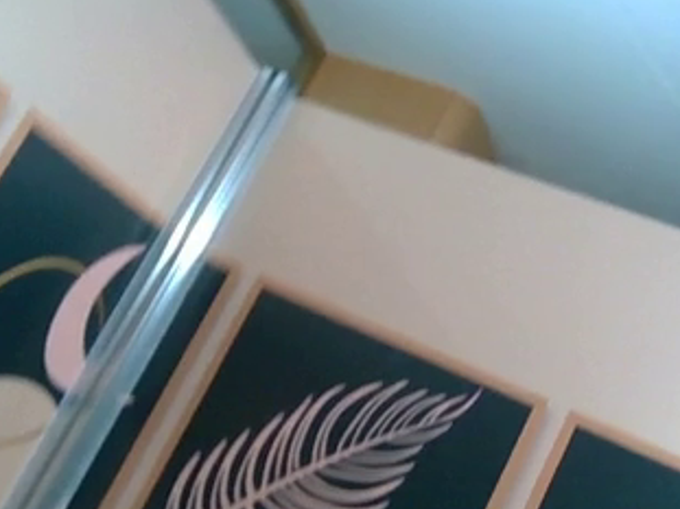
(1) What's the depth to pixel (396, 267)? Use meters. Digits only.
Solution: 0.860
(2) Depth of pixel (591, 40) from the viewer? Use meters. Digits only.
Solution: 2.517
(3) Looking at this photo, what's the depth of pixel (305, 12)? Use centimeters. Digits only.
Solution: 334.1
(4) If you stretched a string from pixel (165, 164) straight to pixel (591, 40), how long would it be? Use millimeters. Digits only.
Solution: 1936
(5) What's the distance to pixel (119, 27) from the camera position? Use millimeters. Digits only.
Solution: 790
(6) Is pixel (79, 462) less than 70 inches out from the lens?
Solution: yep
